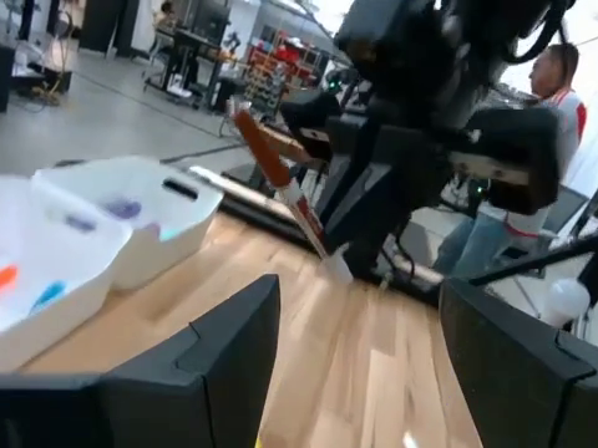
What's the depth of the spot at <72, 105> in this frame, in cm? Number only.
391.8

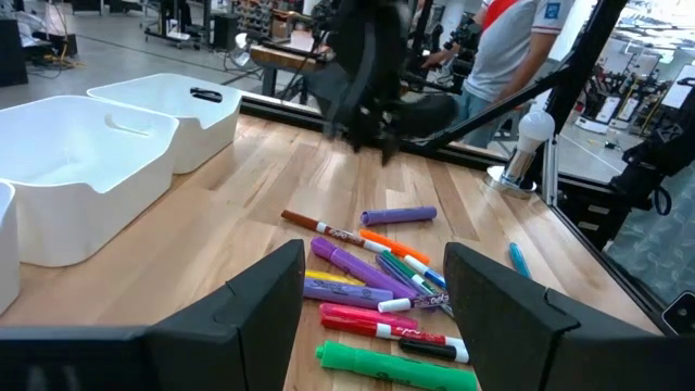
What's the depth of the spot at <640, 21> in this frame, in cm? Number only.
340.3

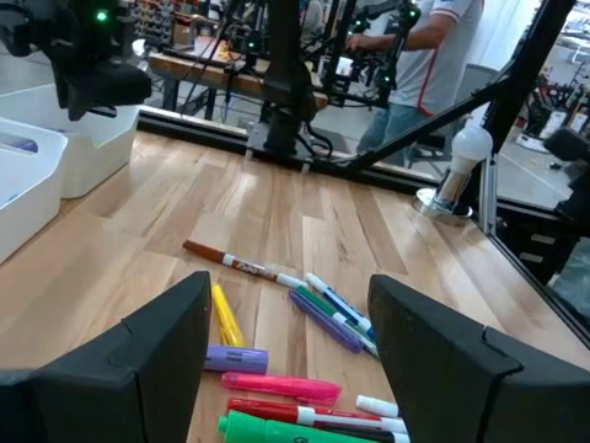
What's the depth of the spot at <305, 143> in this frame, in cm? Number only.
75.7

